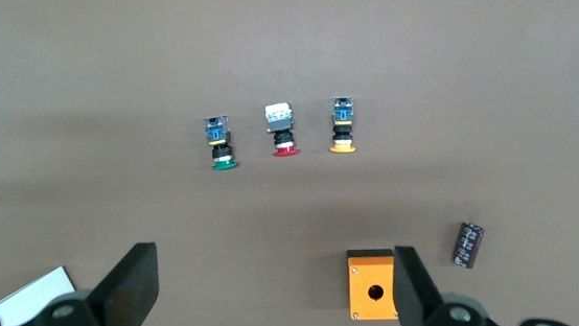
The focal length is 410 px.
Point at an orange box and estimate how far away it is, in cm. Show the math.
Location: (369, 266)
Endpoints: (370, 250), (373, 319)
Size in pixels = √((373 − 370)² + (319 − 250)²) = 69 px
Physical size ≈ 9.5 cm
Distance = focal length × physical size / size in pixels = 410 × 9.5 / 69 = 56.4 cm
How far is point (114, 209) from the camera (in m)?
0.640
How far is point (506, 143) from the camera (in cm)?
61.7
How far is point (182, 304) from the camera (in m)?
0.641
